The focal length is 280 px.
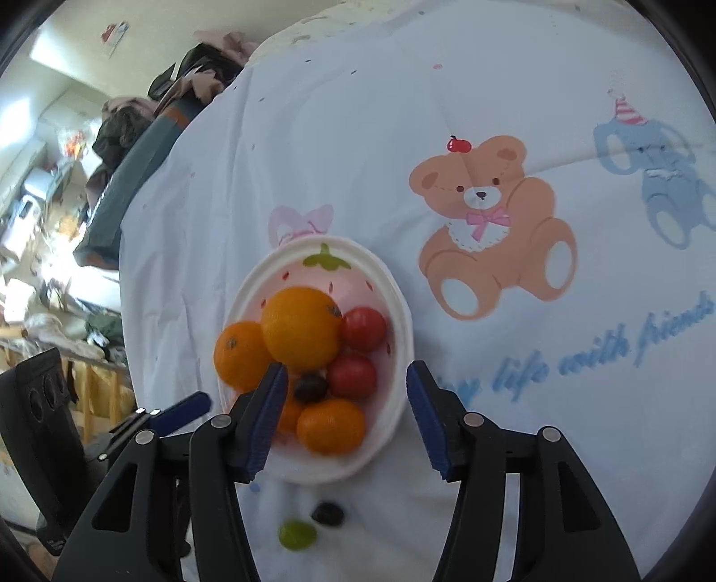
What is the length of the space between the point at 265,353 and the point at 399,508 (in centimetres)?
15.4

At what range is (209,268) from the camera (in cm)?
32.4

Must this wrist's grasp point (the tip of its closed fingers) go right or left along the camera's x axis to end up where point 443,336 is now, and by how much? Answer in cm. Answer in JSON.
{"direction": "right", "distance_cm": 5.6}

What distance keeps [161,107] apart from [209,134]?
353 mm

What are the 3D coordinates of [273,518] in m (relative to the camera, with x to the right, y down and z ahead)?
(-0.068, 0.203, 0.188)

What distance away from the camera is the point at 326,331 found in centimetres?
18.0

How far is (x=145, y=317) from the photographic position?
37.2cm

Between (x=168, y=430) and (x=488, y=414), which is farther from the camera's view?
(x=168, y=430)

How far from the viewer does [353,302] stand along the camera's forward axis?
20.8 cm

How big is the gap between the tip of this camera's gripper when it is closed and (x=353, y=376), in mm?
44

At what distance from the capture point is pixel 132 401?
1.335 metres

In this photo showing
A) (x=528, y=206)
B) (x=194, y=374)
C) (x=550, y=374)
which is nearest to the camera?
(x=550, y=374)

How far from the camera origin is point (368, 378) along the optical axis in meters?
0.170

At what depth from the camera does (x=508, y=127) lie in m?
0.157

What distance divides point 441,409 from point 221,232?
1.102ft

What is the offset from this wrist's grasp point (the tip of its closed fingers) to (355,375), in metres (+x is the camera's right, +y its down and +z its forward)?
(0.004, 0.013, 0.042)

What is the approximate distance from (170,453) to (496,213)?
205 mm

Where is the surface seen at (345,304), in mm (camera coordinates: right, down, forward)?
(-1, 5, 212)

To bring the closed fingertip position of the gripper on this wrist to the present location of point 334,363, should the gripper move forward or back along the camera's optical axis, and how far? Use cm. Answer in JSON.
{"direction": "forward", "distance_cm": 5.4}

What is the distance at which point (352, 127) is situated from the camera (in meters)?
0.253

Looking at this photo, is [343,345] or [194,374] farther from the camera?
[194,374]

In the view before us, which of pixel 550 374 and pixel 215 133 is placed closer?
pixel 550 374

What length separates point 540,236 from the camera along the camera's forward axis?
5.29 inches

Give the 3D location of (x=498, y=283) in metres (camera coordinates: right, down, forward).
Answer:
(0.089, -0.009, 0.145)

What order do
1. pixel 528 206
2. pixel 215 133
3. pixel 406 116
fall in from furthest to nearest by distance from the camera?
pixel 215 133 → pixel 406 116 → pixel 528 206

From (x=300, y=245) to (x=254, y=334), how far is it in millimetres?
85

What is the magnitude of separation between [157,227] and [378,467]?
0.472m
